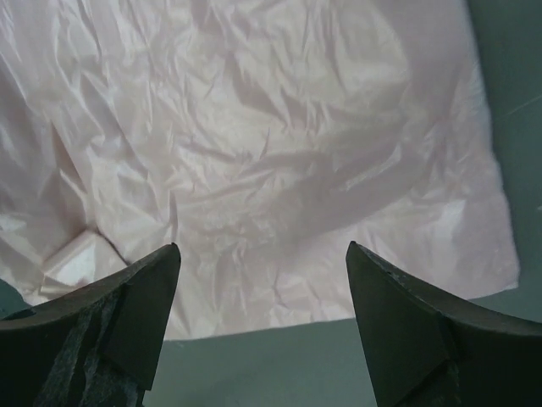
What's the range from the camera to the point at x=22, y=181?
30.7 cm
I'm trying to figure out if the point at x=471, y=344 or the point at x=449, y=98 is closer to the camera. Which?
the point at x=471, y=344
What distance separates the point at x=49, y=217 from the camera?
31.3 cm
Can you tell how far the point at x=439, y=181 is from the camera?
20.8 cm
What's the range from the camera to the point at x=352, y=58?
19.8 cm
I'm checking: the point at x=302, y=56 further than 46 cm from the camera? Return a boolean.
false
